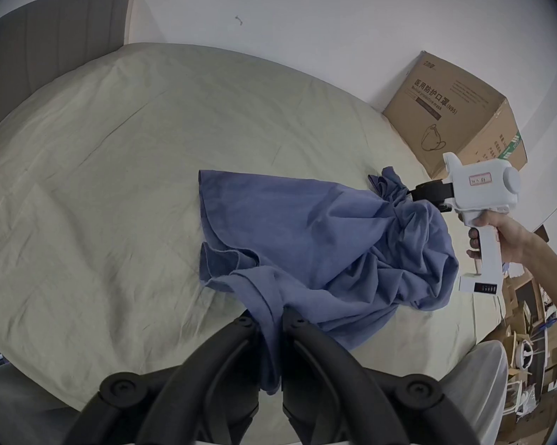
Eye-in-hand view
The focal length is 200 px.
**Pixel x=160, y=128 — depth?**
0.252 metres

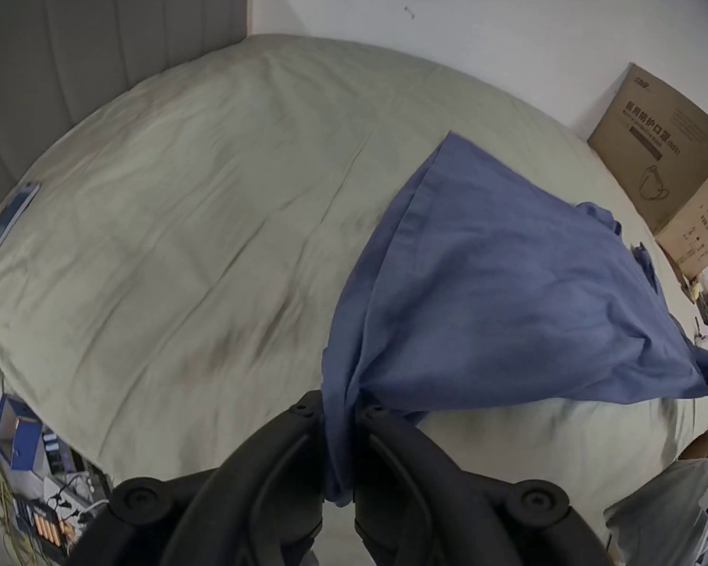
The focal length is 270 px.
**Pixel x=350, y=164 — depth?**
0.259 metres

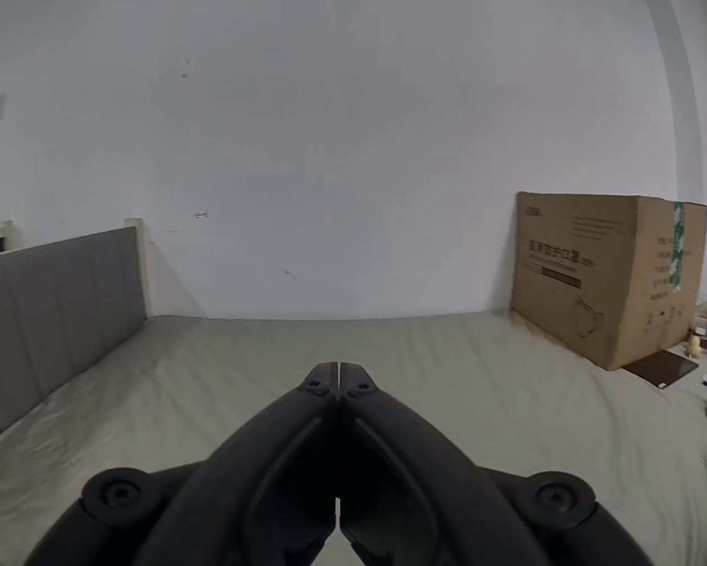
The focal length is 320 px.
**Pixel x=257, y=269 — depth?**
1.154 metres

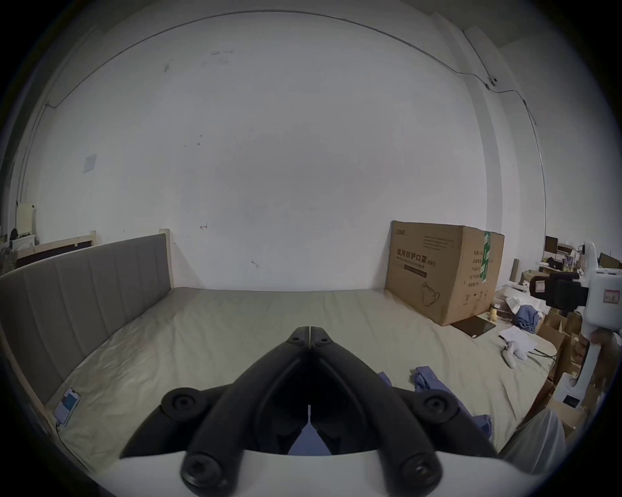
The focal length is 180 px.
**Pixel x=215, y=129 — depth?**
0.927 metres

